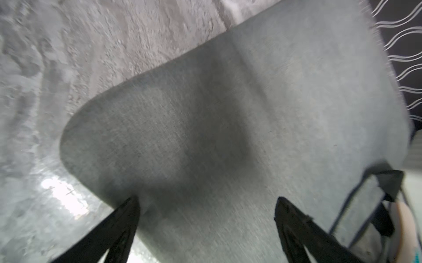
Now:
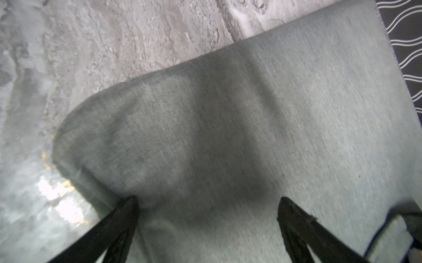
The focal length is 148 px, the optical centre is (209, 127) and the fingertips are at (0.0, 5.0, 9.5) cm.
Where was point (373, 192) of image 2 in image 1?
[348, 157]
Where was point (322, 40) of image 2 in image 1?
[296, 25]
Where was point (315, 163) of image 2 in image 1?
[291, 138]
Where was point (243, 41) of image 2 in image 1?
[231, 32]
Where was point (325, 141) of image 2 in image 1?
[301, 118]
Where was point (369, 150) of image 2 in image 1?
[344, 122]
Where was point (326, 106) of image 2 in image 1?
[301, 87]
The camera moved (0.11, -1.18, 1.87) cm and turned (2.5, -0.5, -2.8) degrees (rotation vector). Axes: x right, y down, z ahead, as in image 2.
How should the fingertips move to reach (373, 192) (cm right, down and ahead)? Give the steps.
In image 1: (348, 157)
Lens distortion: small, but non-square pixels can throw off triangulation
Depth ~ 14.6 cm
Right of the camera ~ 16.3 cm
Down from the camera ~ 6.1 cm
From the fingertips = (right, down, depth) - fingertips = (16.3, 6.1, 14.6) - (0.0, 5.0, 9.5) = (16.3, 1.1, 5.1) cm
If I closed now, would that point be between the fingertips? no
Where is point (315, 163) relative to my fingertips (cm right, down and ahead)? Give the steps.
In image 1: (291, 138)
Lens distortion: small, but non-square pixels can throw off triangulation
Depth ~ 12.7 cm
Right of the camera ~ 9.1 cm
Down from the camera ~ 2.9 cm
From the fingertips = (right, down, depth) - fingertips = (9.1, 2.9, 12.7) - (0.0, 5.0, 9.5) = (9.1, -2.1, 3.2) cm
If I closed now, would that point be between the fingertips? no
